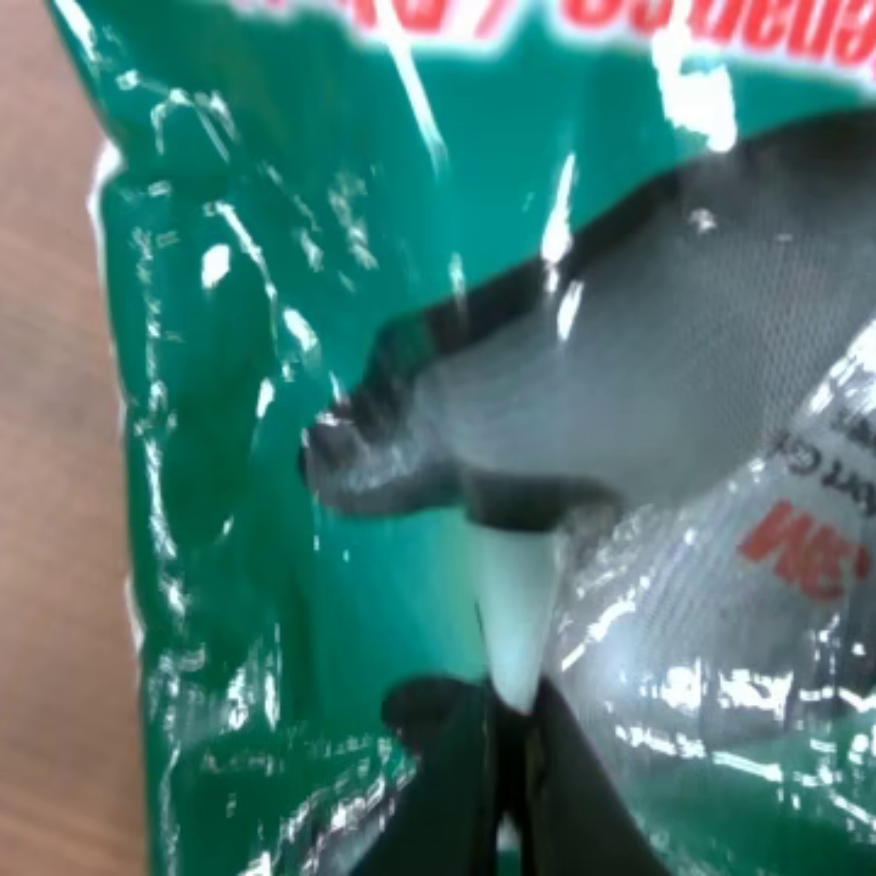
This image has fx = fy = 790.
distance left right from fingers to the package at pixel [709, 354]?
Right 2.2 cm
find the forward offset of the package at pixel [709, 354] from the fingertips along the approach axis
About 1.0 cm
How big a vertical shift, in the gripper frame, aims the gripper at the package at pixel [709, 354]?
Up 4.3 cm
